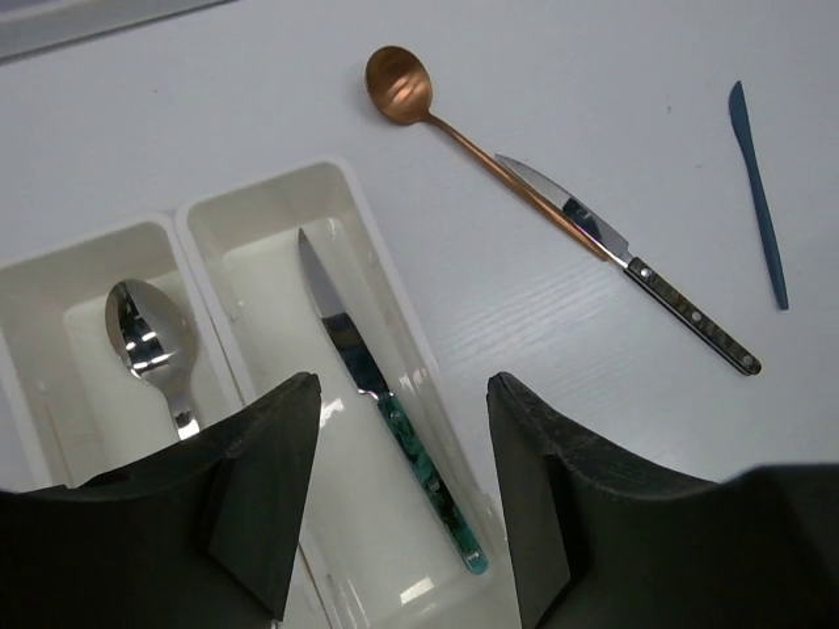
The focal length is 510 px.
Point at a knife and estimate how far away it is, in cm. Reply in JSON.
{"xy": [590, 223], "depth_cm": 35.7}
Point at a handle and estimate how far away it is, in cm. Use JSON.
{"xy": [639, 269], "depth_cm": 35.2}
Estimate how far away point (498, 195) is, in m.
0.357
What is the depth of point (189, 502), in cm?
6.9
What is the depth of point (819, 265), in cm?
37.9
